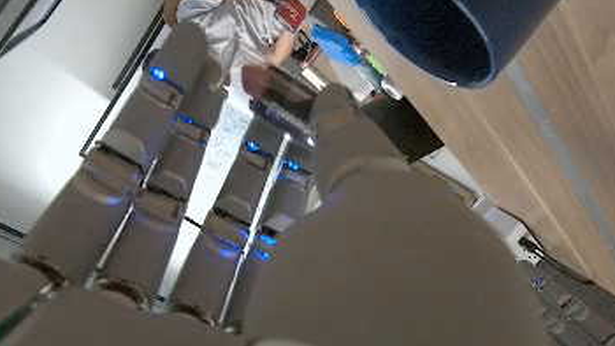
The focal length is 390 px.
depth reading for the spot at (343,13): 0.578 metres
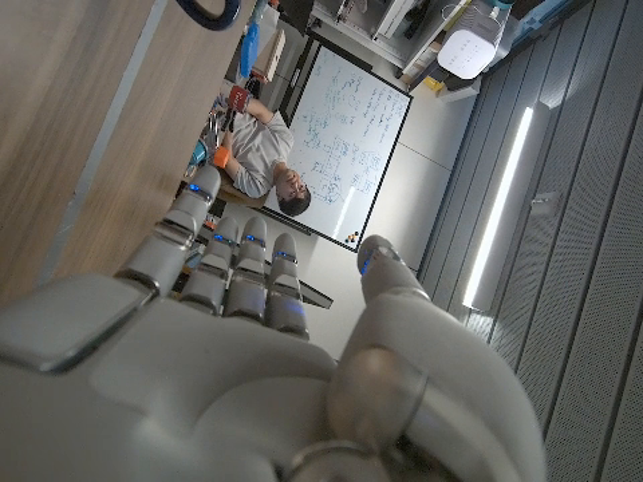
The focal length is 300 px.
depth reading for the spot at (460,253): 2.169 metres
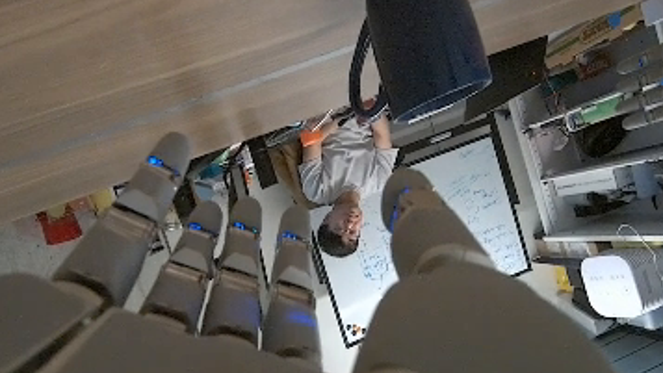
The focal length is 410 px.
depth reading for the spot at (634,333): 2.612 metres
